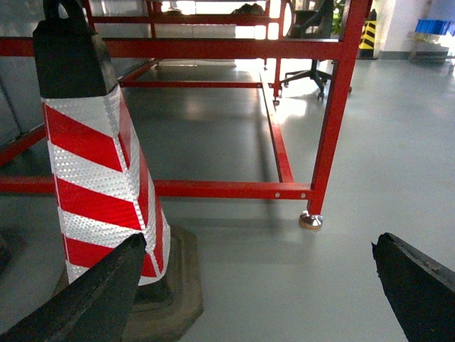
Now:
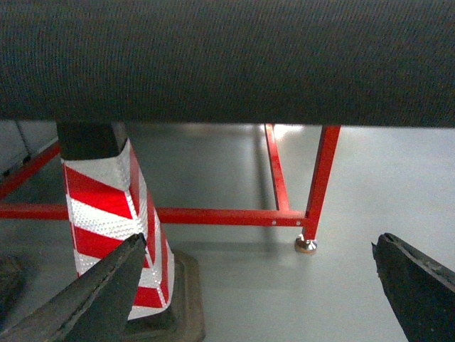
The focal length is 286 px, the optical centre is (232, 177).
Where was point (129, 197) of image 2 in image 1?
[118, 146]
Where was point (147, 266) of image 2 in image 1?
[139, 228]
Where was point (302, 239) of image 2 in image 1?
[307, 215]
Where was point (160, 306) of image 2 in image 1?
[154, 274]
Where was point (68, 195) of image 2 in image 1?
[50, 141]
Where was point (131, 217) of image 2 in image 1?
[120, 169]
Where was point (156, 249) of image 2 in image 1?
[150, 212]
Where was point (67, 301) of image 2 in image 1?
on the gripper
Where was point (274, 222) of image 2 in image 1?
[277, 194]
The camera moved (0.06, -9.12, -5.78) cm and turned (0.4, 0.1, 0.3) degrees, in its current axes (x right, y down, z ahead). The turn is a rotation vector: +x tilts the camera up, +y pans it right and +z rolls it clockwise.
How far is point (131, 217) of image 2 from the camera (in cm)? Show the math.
In image 1: (120, 169)
Lens distortion: small
Without the rotation = (120, 169) rotated by (-0.4, -0.1, -0.3) degrees = (119, 172)
Parallax in y = 172 − 217 = -45 px
Pixels from centre = 172 − 177 = -5 px
Depth = (focal length × move down − pixels from centre × move ahead) / parallax = (286 × (-9.12) − (-5) × (-5.78)) / (-45) = (-2608.32 − 28.9) / (-45) = -2637.22 / (-45) = 58.6 cm
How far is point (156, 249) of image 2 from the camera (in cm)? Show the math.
In image 1: (150, 212)
Lens distortion: small
Without the rotation = (150, 212) rotated by (-0.4, -0.1, -0.3) degrees = (150, 214)
Parallax in y = 214 − 249 = -35 px
Pixels from centre = 214 − 177 = 37 px
Depth = (focal length × move down − pixels from centre × move ahead) / parallax = (286 × (-9.12) − 37 × (-5.78)) / (-35) = (-2608.32 − (-213.86)) / (-35) = -2394.46 / (-35) = 68.4 cm
